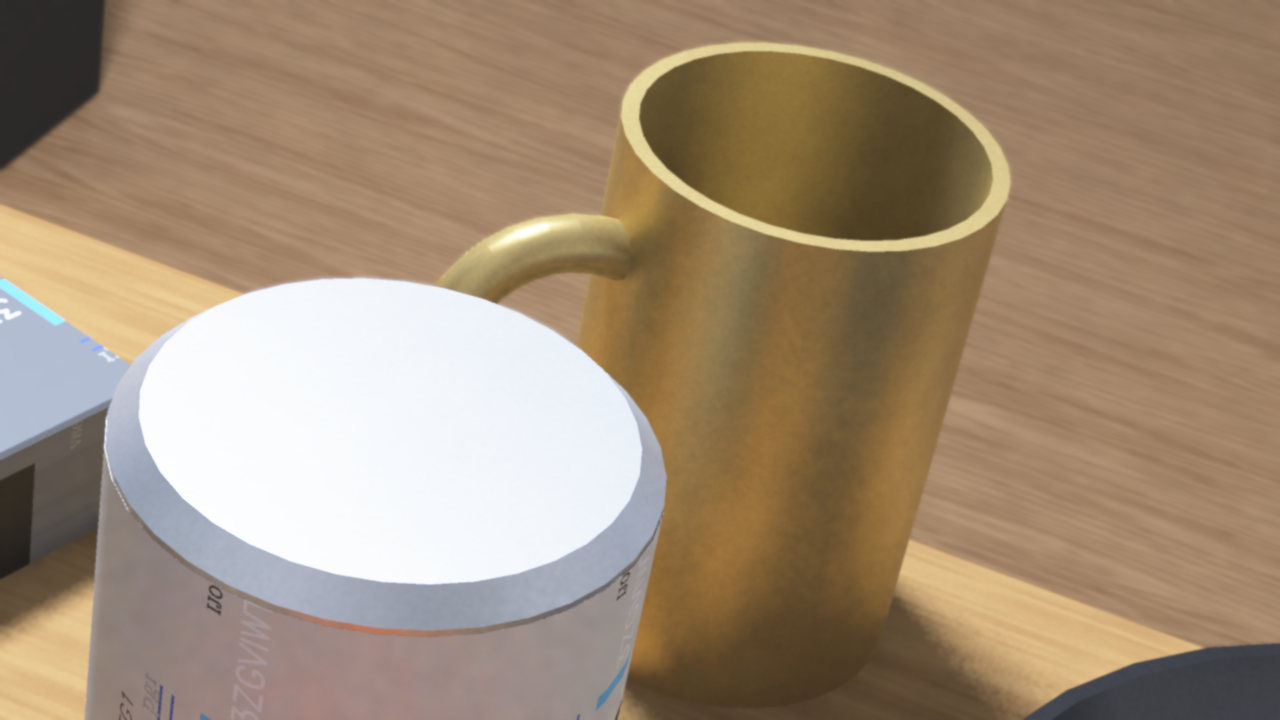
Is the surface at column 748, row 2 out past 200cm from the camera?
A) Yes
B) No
A
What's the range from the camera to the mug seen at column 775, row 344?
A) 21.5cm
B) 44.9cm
B
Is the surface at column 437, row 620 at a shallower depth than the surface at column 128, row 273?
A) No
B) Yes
B
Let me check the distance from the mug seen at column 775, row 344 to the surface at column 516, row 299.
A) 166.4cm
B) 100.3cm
A
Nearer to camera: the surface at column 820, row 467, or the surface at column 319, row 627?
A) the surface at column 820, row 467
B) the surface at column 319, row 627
B
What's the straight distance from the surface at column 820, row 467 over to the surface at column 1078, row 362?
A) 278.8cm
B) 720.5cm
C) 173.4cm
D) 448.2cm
C
